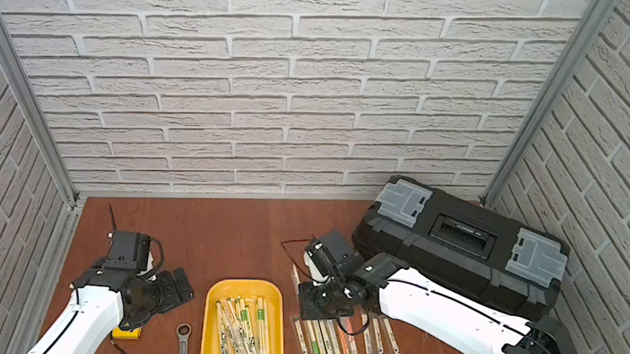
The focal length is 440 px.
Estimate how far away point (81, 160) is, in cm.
118.3
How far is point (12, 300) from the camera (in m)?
0.996
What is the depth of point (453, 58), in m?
0.962
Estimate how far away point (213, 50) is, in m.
0.949
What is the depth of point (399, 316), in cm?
60.1
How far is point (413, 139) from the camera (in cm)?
113.1
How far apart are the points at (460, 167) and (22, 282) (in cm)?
115.7
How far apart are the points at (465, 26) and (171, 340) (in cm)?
90.4
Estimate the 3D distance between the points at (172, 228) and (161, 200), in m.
0.105
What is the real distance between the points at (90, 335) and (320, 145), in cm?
80.2
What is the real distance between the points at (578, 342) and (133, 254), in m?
0.926
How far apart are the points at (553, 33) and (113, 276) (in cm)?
99.9
